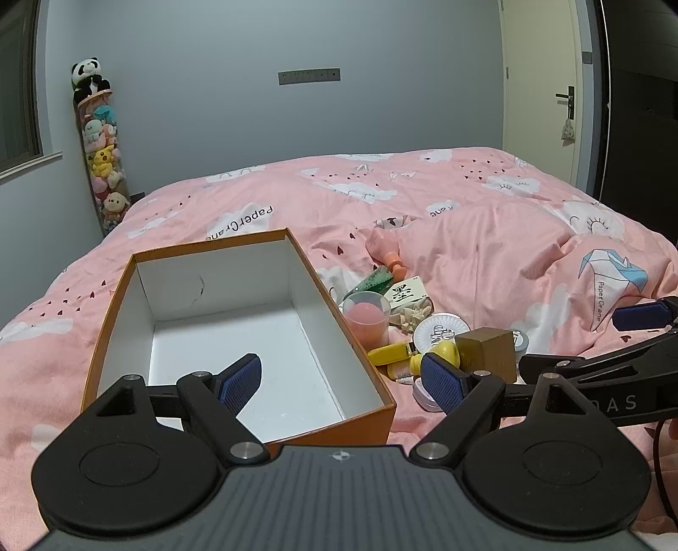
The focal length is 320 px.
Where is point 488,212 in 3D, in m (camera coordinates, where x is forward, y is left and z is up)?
(0.486, -0.253, 0.119)

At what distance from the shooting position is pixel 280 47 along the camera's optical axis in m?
1.653

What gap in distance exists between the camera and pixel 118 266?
22.72 inches

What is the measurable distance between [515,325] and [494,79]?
2691mm

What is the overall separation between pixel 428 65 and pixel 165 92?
1.900 meters

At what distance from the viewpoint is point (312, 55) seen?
5.691 ft

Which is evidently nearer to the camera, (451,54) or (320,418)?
(320,418)

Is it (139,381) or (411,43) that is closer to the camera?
(139,381)

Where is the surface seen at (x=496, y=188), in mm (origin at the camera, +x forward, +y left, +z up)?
(899, -506, 305)

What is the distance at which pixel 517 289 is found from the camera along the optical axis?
0.359 meters

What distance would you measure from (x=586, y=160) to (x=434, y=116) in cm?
121.1

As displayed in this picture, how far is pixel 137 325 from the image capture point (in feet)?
1.042

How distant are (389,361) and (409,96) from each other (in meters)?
2.288

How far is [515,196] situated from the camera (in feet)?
2.727

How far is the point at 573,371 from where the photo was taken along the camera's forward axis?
10.7cm

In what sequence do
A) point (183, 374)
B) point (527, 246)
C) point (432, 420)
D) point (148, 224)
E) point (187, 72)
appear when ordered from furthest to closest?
point (187, 72) > point (148, 224) > point (527, 246) > point (183, 374) > point (432, 420)

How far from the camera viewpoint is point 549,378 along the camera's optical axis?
0.276 ft

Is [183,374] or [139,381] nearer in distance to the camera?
[139,381]

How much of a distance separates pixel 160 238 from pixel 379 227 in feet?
1.671

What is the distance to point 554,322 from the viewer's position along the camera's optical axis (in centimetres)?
28.7

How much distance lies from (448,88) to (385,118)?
611 millimetres

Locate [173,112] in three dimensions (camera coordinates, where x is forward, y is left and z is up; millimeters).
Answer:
(1674, 1114, 1138)

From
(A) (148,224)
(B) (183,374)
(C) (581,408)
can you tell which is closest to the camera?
(C) (581,408)
